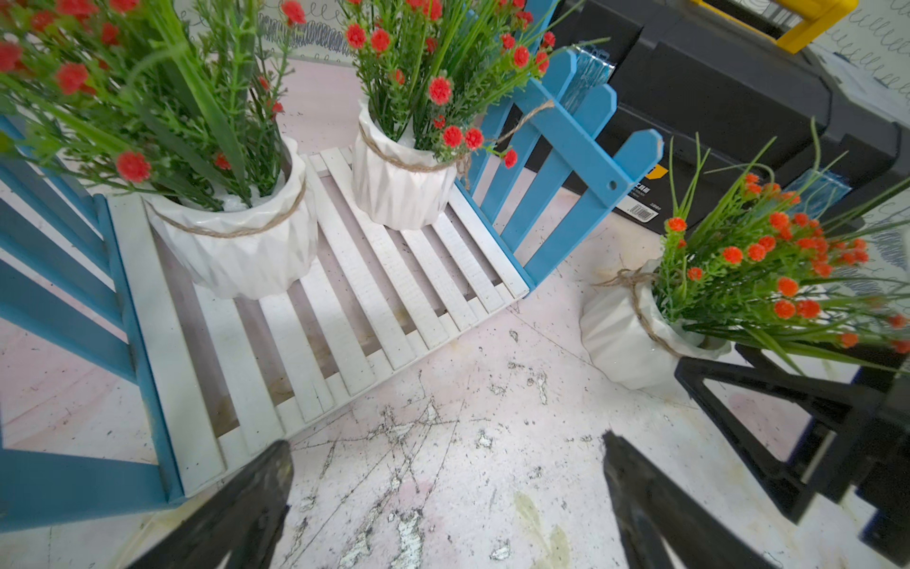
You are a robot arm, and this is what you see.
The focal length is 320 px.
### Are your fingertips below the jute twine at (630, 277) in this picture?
yes

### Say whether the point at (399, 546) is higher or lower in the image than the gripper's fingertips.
lower

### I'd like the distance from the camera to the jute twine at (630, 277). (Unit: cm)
26.7

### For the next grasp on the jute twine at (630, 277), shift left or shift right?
right

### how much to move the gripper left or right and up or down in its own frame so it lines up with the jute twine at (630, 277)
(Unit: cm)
right 15.2, then down 3.3

